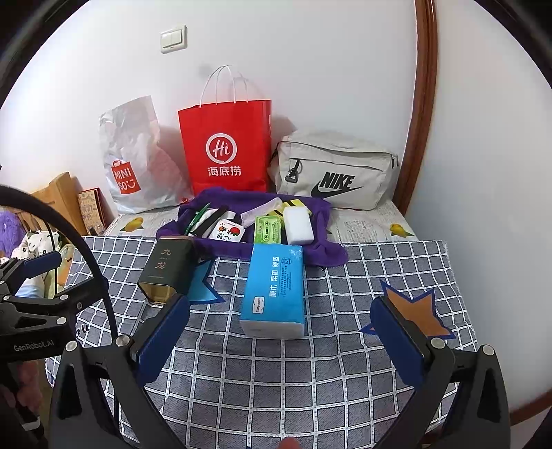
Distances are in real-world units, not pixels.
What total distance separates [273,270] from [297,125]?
48.5cm

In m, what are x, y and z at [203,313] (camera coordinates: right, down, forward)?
(-0.131, 0.132, 0.325)

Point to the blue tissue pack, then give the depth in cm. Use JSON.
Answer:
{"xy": [274, 288], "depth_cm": 30.0}

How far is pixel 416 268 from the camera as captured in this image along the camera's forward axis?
0.395 m

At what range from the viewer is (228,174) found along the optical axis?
0.547 metres

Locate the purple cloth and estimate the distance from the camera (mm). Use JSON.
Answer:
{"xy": [324, 254], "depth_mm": 399}

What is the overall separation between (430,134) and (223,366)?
83.0 centimetres

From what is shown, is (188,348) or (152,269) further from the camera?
(152,269)

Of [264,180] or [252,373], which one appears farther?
[264,180]

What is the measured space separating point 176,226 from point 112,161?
27.7cm

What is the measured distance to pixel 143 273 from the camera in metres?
0.304

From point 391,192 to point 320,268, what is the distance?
53.6cm

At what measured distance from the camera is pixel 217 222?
46.4 centimetres

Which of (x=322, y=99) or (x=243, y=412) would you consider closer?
(x=243, y=412)

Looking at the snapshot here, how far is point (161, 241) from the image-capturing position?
36.6cm

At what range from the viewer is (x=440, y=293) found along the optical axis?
34.0 centimetres

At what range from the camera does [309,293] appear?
362mm

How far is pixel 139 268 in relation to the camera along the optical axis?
1.255ft

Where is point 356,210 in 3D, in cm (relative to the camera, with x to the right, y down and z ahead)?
(21.6, -7.0, 57.8)
